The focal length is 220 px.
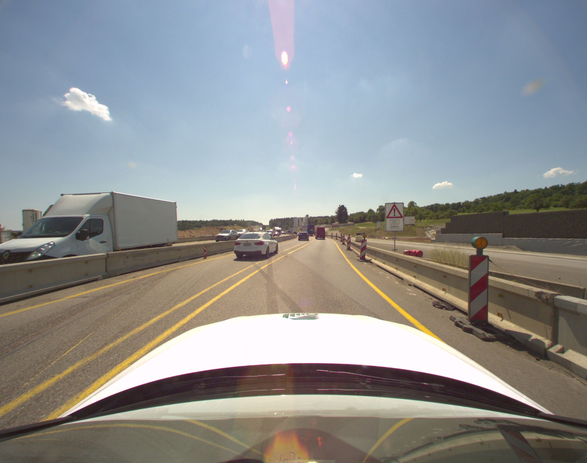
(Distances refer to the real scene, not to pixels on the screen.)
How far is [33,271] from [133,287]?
6.69 feet

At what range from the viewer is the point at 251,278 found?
7042mm

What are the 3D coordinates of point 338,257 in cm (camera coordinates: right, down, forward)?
(246, 165, 1337)

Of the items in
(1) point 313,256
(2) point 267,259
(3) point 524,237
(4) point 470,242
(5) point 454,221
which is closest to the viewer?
(2) point 267,259

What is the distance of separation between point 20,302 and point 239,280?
15.2 feet

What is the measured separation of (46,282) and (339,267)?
9.00m

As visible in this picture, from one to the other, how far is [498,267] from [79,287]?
20809 mm

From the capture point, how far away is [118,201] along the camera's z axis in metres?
9.14

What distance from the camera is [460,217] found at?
3558cm

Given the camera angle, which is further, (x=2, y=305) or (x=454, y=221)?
(x=454, y=221)

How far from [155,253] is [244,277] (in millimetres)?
4839

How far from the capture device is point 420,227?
248 ft

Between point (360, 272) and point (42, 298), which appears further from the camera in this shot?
point (360, 272)

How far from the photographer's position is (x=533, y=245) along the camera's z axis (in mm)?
26120

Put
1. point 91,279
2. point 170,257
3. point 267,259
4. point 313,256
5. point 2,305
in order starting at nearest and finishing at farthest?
point 2,305
point 91,279
point 170,257
point 267,259
point 313,256

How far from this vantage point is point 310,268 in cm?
909

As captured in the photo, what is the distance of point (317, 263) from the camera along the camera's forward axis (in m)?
10.8

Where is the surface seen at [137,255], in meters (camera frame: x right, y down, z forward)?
(-6.16, 0.97, 8.44)

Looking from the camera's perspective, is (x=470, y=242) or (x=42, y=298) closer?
(x=42, y=298)

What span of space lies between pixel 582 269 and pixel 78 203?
2770 centimetres

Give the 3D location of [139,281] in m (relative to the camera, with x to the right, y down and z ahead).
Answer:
(-4.64, 1.50, 6.46)

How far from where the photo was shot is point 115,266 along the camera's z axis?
7506mm

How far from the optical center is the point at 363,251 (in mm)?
12227
